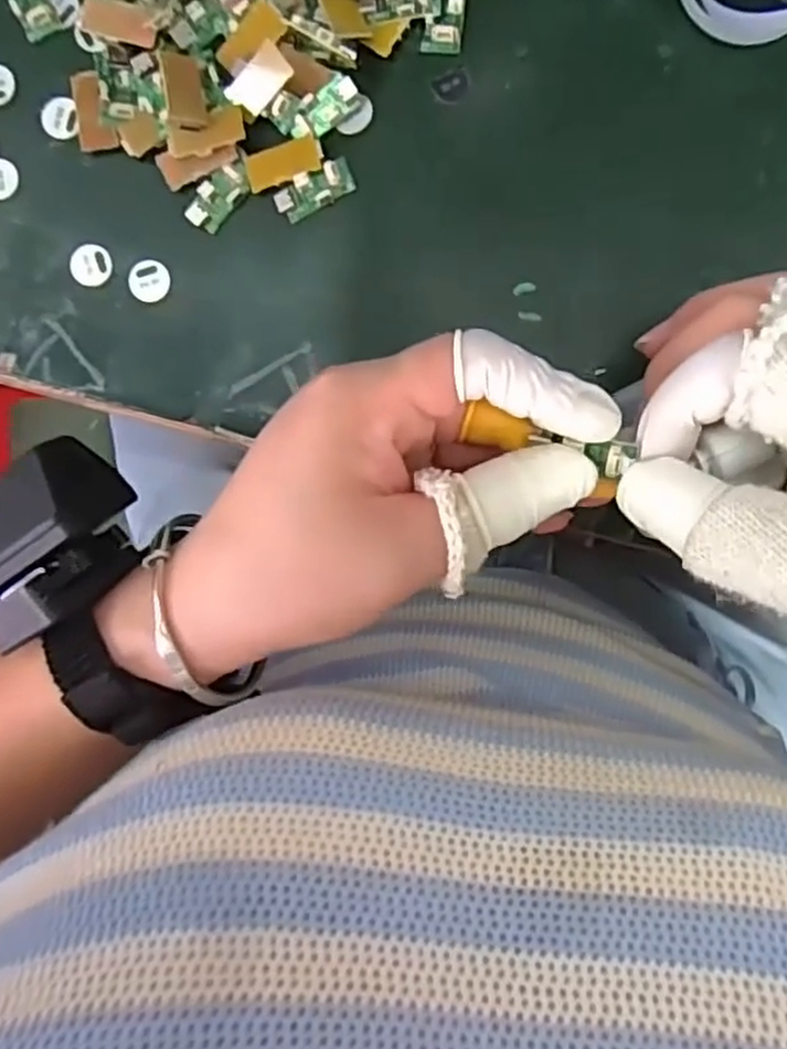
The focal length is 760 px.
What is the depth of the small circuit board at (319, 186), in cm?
30.5
